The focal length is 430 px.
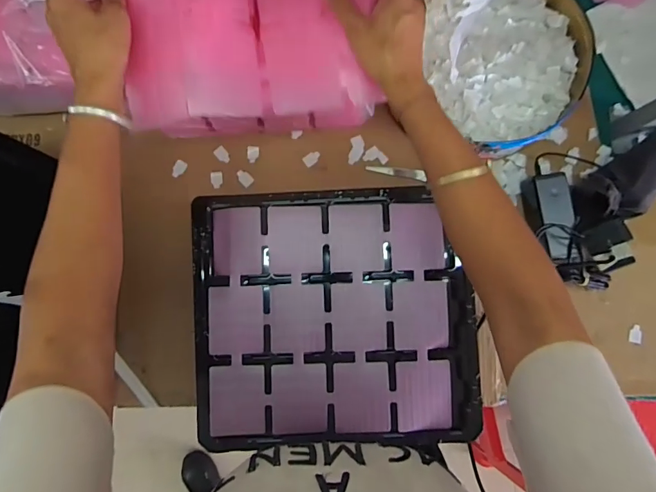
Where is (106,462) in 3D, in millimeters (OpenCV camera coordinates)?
(-169, 165, 323)

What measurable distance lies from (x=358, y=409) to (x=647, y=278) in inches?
19.83

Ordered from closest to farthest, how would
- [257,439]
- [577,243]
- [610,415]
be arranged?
[610,415] < [257,439] < [577,243]

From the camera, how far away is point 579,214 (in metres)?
0.637

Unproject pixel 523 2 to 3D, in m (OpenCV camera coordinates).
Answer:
(0.304, -0.379, 0.679)

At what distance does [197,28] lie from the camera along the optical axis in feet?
1.376

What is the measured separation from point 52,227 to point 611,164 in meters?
0.771

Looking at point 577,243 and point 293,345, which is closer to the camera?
point 293,345

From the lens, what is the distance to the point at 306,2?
0.448 metres

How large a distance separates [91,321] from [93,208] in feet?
0.325

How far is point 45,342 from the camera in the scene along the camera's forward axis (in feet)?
1.093

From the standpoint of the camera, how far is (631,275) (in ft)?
2.245

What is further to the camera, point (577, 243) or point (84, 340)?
point (577, 243)

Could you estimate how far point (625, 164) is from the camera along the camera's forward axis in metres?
0.674

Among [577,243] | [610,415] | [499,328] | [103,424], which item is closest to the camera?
[610,415]

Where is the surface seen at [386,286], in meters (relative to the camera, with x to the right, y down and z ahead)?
(0.077, 0.054, 0.576)

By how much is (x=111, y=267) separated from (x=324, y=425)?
336 mm

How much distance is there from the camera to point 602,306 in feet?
2.253

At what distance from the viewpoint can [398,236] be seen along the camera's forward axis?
1.897ft

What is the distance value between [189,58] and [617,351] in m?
0.739

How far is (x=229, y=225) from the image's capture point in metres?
0.573

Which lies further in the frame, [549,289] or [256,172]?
[256,172]

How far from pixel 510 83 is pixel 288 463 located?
1.977ft
